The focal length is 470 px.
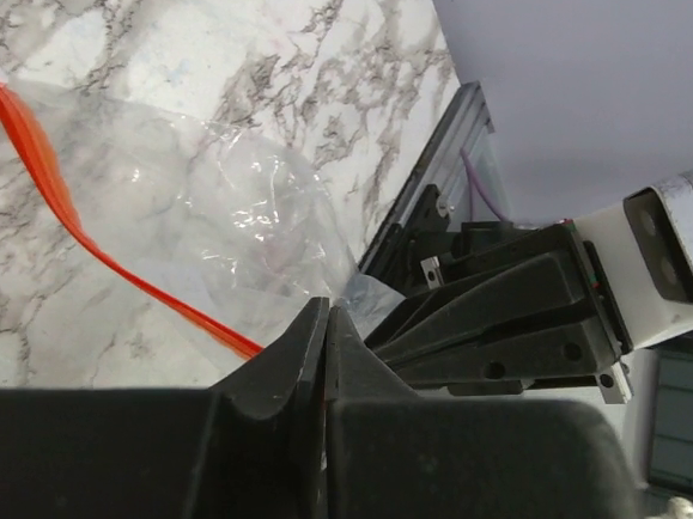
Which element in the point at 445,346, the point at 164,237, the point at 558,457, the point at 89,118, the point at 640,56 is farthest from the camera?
the point at 640,56

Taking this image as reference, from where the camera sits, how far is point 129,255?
29.3 centimetres

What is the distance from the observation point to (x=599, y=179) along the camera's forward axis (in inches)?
28.59

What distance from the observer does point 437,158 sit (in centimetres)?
61.3

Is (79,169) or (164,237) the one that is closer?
(79,169)

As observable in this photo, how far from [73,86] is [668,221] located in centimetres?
29.6

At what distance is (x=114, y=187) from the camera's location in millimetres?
284

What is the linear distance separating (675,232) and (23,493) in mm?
179

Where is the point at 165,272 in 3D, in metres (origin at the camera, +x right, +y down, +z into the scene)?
(-0.121, 0.008, 0.313)

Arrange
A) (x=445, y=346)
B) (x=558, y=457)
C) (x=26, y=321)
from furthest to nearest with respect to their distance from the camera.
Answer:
(x=26, y=321) > (x=445, y=346) > (x=558, y=457)

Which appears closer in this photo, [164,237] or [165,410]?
[165,410]

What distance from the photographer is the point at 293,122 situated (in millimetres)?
403

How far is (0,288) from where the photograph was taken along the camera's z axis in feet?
0.78

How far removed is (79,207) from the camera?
267 millimetres

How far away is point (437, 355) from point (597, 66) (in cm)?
56.6

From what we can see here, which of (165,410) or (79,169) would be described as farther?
(79,169)

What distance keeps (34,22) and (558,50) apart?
58.8 cm

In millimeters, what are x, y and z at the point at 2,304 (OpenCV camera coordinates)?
(-178, 23, 240)

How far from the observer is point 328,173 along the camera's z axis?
443 millimetres

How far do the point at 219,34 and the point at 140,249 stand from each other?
0.17m

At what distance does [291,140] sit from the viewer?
1.321ft

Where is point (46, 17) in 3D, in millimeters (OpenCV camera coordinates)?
(-162, -131, 250)

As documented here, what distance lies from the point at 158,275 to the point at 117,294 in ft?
0.10
